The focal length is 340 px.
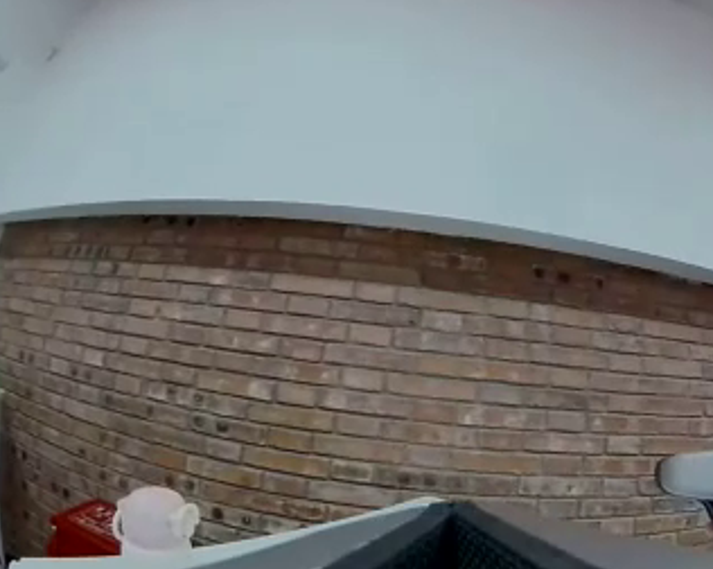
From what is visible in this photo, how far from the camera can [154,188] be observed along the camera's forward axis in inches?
39.29

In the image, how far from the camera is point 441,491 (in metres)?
0.72

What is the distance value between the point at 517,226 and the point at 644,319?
491 mm

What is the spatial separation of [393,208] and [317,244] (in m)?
0.27

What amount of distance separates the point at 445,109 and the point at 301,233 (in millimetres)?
544

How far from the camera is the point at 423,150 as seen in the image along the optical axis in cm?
87.6

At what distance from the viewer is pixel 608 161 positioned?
78.4 cm

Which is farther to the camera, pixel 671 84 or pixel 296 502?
pixel 671 84

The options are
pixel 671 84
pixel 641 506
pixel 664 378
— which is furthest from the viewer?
pixel 671 84

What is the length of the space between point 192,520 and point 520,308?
2.734ft

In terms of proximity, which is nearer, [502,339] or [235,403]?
[502,339]

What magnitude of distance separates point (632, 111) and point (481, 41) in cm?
55.4

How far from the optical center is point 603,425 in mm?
690

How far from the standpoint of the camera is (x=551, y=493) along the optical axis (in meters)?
0.66

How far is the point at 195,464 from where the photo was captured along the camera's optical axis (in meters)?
0.86

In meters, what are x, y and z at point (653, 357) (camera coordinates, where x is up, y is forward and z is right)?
(-0.194, 0.714, 0.830)

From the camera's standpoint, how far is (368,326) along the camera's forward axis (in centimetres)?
89.2

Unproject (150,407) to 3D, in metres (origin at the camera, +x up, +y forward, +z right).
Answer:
(-0.337, 0.933, -0.619)

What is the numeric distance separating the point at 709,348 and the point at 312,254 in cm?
125.7

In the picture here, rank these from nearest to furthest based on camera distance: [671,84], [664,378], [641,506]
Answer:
[641,506], [664,378], [671,84]

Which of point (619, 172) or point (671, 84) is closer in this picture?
point (619, 172)

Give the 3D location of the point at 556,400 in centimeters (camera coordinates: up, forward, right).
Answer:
(-29.7, 73.8, 50.5)

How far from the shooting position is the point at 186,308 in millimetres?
1008
